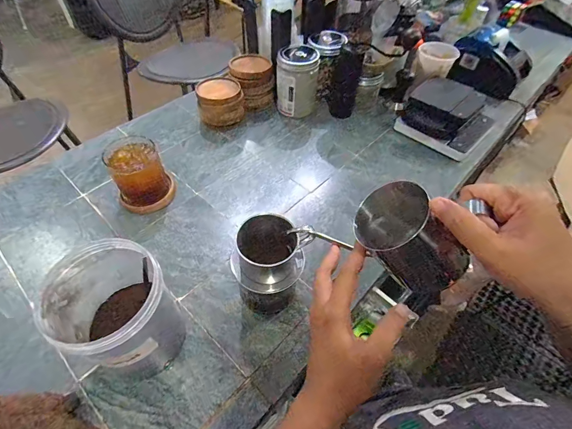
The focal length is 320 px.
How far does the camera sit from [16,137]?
1.016 meters

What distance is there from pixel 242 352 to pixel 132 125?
0.550 meters

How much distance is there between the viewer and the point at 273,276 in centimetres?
41.4

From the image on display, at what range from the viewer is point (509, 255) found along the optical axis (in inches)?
9.02

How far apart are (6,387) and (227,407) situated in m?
0.272

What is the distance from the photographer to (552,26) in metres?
1.019

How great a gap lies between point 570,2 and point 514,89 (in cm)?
64.9

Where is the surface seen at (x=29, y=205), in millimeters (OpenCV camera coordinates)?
(-460, -17, 562)

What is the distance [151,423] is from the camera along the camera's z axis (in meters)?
0.368

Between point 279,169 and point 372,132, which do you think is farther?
point 372,132

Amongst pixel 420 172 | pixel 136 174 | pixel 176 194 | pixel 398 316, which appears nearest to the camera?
pixel 398 316

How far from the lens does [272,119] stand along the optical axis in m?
0.735

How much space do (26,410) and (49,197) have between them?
1.184 feet

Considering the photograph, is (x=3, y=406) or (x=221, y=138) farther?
(x=221, y=138)

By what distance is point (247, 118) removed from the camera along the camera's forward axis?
730 millimetres

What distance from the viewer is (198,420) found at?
1.230ft

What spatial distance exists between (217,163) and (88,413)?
1.455 feet

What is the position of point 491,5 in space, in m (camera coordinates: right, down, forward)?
(0.671, -0.686, 1.072)

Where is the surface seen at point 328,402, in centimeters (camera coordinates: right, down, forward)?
(3.4, 15.3, 26.2)

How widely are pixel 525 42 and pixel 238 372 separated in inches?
51.42

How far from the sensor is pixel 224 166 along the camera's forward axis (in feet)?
2.087

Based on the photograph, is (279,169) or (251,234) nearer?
(251,234)

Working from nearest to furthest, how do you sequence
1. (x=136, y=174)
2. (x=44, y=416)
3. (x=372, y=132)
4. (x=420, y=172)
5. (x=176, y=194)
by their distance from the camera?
1. (x=44, y=416)
2. (x=136, y=174)
3. (x=176, y=194)
4. (x=420, y=172)
5. (x=372, y=132)
